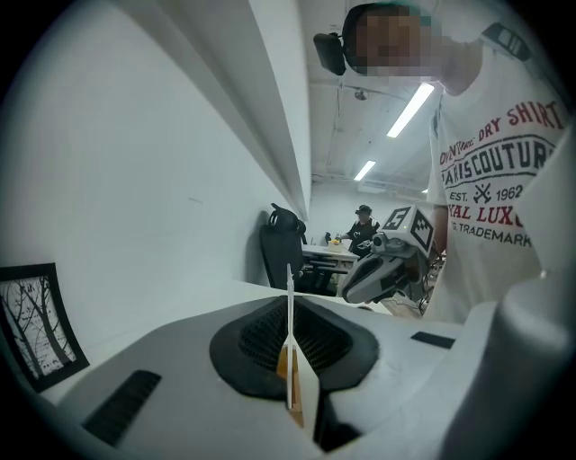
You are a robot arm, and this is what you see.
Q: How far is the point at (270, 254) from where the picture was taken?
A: 0.714 meters.
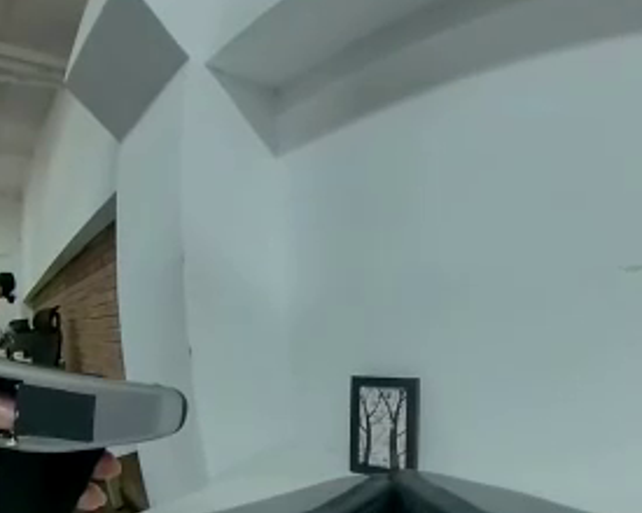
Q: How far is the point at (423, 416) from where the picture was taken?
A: 0.460 meters.
